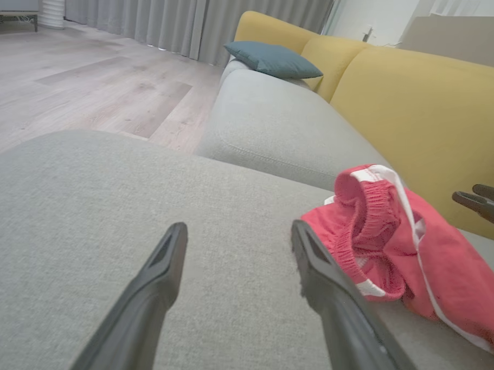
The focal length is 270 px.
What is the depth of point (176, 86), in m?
2.074
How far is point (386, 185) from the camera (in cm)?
23.3
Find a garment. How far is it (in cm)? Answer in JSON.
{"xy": [411, 259], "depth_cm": 22.6}
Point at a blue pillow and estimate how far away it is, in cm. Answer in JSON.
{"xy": [273, 59], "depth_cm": 151.1}
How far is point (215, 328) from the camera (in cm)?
19.0
